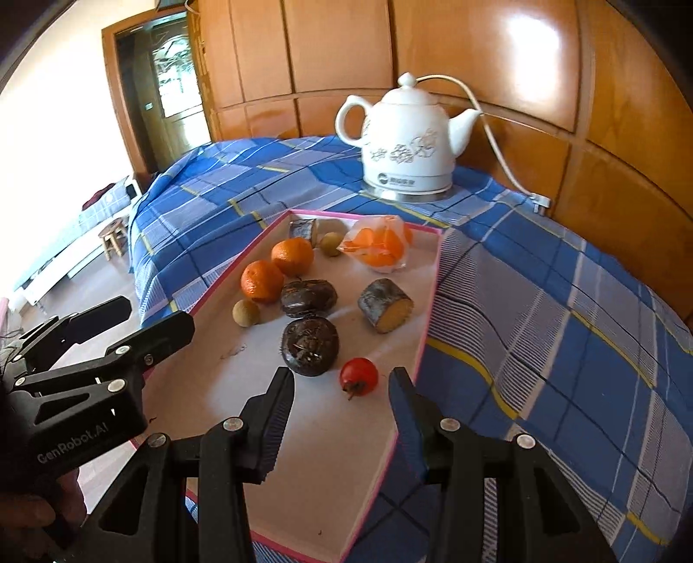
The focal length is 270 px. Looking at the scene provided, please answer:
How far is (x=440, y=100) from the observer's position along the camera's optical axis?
15.19 inches

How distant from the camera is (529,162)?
33.5cm

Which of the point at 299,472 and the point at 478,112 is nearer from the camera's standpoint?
the point at 299,472

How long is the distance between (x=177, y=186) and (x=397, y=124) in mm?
615

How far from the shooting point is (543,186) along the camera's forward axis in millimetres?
341

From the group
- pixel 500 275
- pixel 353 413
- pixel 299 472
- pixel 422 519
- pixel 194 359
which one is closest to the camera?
pixel 422 519

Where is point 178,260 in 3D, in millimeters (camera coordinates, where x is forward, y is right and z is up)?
(281, -200, 51)

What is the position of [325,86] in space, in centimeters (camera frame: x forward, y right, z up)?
(54.7, -4.2, 58.6)

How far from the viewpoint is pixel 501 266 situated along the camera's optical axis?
10.19 inches

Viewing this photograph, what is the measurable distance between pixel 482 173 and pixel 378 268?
37.0 centimetres

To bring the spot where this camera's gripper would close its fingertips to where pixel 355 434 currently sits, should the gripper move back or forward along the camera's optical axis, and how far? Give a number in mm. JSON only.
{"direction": "forward", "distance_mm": 30}

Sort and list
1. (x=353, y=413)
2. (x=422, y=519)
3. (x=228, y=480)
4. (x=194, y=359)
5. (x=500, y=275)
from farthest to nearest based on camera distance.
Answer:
(x=500, y=275), (x=194, y=359), (x=353, y=413), (x=422, y=519), (x=228, y=480)

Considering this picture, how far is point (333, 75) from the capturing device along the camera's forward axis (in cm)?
50.7

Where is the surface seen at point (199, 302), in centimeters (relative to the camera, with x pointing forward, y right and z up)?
(21.5, -12.7, -0.1)

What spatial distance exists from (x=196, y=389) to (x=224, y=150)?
0.81 m

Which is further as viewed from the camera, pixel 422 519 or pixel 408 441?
pixel 422 519

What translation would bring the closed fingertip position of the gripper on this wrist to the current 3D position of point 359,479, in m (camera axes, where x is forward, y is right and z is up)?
(0.009, 0.011, -0.073)

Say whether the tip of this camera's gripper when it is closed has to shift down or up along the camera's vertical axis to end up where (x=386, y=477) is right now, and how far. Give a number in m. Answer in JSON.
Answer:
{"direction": "down", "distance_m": 0.072}

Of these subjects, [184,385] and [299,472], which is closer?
[299,472]

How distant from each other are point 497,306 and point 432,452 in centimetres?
20.1

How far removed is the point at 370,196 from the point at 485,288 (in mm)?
238

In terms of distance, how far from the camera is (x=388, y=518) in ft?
0.39

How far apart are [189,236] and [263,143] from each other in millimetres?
552

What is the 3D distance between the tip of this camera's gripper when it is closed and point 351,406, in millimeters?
57

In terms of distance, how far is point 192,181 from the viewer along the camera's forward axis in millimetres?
597

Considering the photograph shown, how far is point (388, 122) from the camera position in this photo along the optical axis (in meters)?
0.30

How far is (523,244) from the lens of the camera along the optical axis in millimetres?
283
